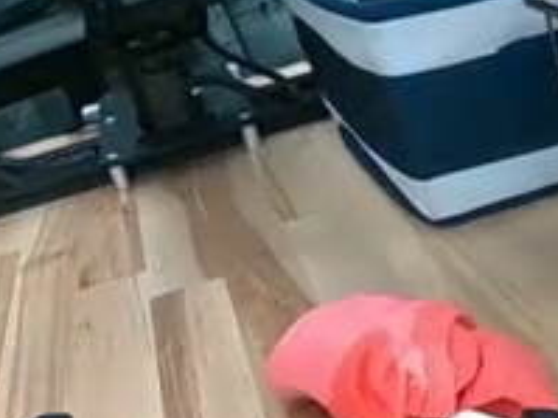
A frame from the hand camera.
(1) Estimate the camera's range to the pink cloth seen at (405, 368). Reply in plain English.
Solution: Roughly 338mm from the viewpoint.
